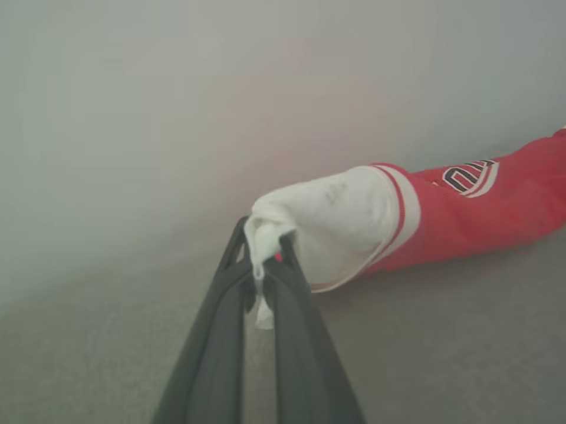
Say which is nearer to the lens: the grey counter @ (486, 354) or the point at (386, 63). The grey counter @ (486, 354) is in front.
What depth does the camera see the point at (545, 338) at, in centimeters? It's 17.5 centimeters away.
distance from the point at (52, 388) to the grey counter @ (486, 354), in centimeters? Roughly 27.2 centimeters in a straight line.
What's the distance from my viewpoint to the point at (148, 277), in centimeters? About 25.8 centimeters.
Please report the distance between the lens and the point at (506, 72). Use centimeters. Roughly 39.6 centimeters.
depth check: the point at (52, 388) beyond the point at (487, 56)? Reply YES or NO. NO
